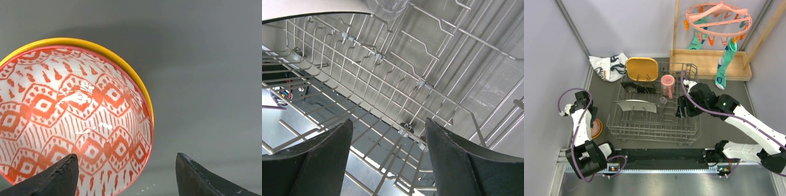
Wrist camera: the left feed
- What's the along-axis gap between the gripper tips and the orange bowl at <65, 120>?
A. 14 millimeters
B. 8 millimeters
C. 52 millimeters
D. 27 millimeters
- C. 52 millimeters
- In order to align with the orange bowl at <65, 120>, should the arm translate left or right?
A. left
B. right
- A. left
